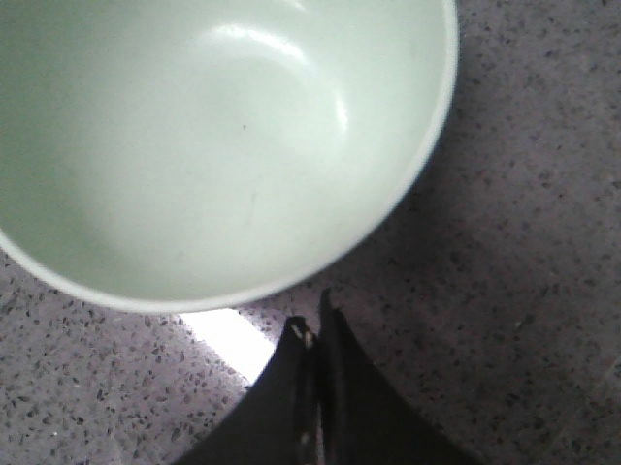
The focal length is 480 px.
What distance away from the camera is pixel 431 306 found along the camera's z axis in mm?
158

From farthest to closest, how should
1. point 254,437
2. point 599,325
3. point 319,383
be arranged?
point 599,325 → point 319,383 → point 254,437

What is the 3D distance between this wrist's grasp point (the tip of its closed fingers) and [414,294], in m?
0.054

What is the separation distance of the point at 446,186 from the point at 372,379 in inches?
3.89

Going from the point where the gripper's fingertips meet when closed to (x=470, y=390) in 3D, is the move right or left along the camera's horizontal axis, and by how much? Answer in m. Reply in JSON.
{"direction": "right", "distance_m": 0.048}

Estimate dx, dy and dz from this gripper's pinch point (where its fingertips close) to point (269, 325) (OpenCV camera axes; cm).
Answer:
(-1.6, 0.4, 4.5)

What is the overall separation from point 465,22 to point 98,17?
5.05 inches

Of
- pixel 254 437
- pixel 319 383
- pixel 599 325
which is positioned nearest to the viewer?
pixel 254 437

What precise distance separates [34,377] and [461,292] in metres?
0.148

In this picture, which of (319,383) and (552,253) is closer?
(319,383)

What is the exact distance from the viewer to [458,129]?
16.9cm

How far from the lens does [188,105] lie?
0.572 feet

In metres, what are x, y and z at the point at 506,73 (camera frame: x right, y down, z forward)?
(0.071, -0.053, 0.172)

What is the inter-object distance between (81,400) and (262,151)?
10.5 centimetres

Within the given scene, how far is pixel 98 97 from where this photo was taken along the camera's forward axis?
0.163m

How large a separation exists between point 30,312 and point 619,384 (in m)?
0.196

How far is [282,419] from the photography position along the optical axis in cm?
7.2

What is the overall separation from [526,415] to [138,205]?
140 mm

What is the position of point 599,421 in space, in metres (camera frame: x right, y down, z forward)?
(0.089, 0.061, 0.146)

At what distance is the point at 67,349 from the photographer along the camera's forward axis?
167 millimetres

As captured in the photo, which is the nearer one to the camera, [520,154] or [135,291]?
[135,291]

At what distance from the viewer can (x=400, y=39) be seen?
0.444 feet

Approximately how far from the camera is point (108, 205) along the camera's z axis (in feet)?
0.499

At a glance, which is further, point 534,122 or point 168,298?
point 534,122

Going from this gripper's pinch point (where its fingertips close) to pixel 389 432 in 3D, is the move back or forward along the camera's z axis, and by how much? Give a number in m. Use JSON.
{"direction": "back", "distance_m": 0.049}

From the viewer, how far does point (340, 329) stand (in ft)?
0.336

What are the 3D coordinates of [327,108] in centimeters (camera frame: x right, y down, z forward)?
(0.7, -4.0, 16.8)
